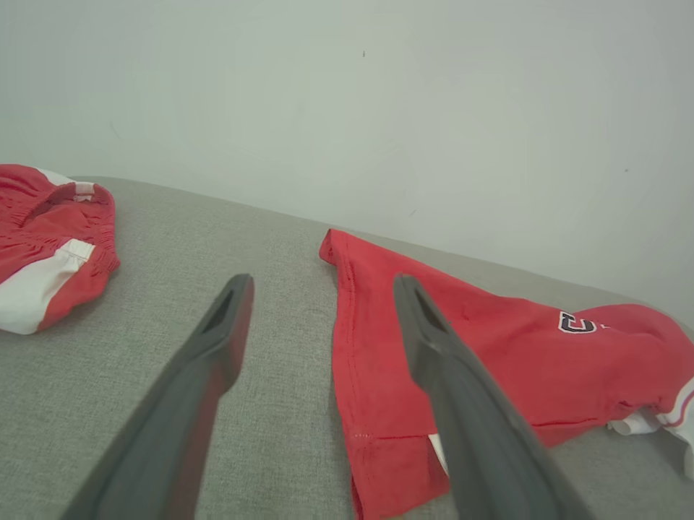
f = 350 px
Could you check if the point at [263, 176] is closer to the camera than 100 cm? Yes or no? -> yes
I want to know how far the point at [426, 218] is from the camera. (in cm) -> 74.7 cm
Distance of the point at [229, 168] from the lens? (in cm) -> 66.0 cm
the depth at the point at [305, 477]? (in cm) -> 19.2 cm
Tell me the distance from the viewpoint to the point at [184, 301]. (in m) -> 0.272 m
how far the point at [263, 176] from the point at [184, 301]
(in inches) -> 17.6 in
